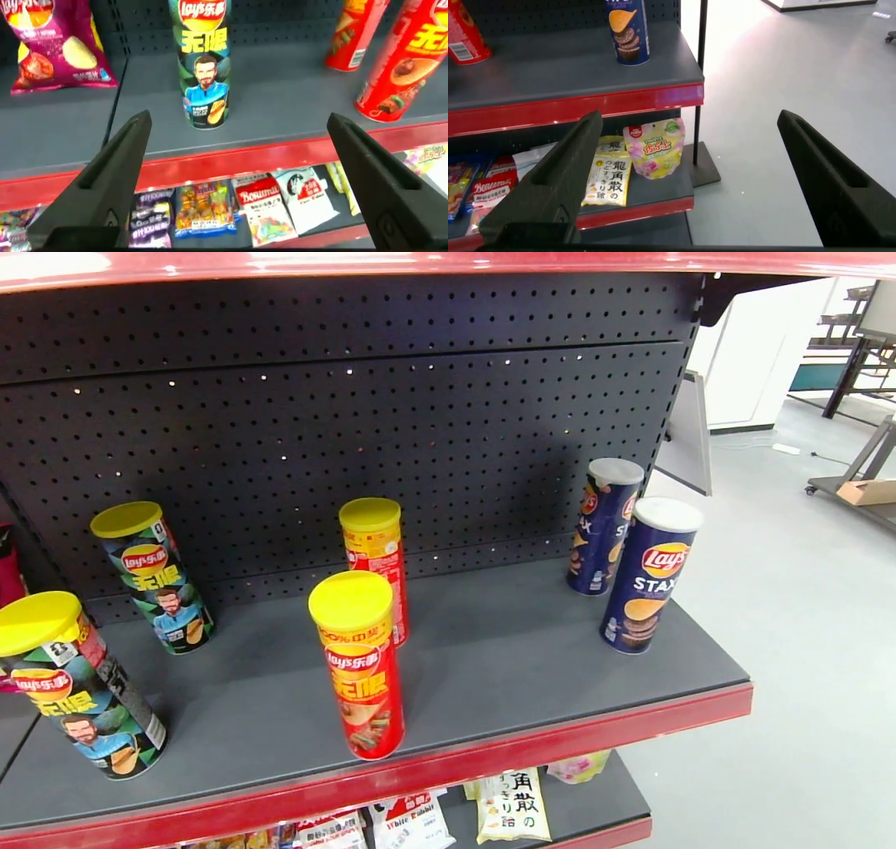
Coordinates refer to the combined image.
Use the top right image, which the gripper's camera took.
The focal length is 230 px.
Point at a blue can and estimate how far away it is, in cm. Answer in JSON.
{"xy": [629, 31], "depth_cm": 39.9}
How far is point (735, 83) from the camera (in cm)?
202.7
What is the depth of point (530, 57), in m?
0.479
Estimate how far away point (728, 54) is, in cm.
234.0
